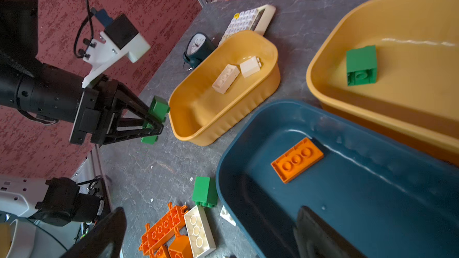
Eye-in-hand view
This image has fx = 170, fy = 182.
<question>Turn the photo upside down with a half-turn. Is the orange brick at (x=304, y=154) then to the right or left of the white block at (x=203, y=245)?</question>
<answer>Left.</answer>
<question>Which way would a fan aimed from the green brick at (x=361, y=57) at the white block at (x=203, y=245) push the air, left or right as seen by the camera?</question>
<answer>Left.</answer>
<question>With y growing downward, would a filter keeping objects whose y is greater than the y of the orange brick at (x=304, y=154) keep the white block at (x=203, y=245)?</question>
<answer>Yes.</answer>
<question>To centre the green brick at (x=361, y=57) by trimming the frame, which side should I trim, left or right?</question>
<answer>Left.</answer>
